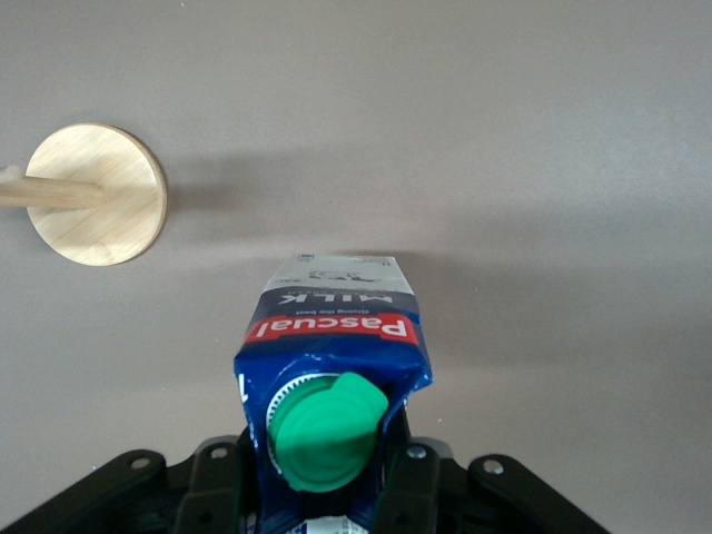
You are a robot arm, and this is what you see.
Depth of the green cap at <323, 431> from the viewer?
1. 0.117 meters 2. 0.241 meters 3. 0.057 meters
1
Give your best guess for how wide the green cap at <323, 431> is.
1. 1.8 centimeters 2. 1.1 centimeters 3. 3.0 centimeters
3
